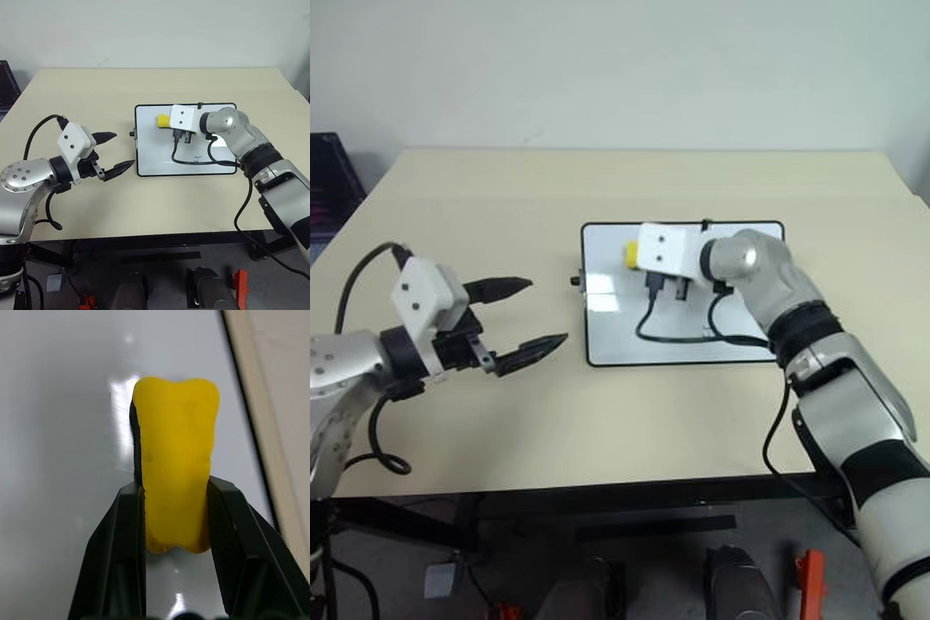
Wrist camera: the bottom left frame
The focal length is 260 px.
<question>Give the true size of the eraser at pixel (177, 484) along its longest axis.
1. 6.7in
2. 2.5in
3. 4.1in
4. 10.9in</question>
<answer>2</answer>
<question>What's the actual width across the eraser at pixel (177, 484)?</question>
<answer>1.2in.</answer>
